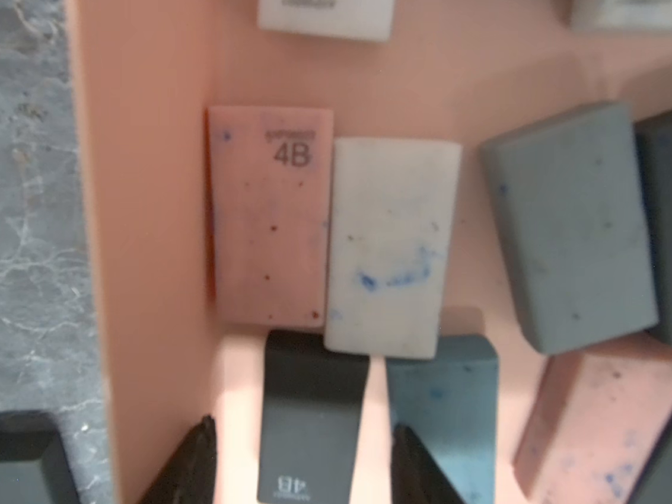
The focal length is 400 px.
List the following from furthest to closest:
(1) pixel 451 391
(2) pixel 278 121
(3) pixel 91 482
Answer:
(3) pixel 91 482 > (1) pixel 451 391 > (2) pixel 278 121

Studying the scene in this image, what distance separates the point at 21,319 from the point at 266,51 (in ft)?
0.30

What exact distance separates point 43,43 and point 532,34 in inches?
4.02

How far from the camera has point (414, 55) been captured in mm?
78

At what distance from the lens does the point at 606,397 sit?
10.1 centimetres

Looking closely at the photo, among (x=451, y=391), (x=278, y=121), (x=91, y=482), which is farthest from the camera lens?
(x=91, y=482)

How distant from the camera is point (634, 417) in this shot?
0.340 ft

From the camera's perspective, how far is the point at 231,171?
77 millimetres

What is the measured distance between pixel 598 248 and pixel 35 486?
15.3 cm

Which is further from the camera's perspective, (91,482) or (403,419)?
(91,482)

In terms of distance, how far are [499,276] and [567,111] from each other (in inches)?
1.39

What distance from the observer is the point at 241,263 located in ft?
0.28

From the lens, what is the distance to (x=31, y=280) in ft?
0.32

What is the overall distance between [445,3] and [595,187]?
0.04m

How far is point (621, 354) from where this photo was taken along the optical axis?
0.319 ft

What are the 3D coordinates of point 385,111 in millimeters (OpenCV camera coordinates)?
(10, -28, 82)

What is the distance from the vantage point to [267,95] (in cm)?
8.0

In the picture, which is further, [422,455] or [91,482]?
[91,482]

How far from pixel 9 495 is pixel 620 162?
0.17 metres

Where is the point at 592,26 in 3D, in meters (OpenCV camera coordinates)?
(0.047, -0.039, 0.074)

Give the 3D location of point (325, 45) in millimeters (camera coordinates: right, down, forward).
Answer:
(-2, -39, 77)

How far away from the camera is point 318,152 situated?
0.252ft
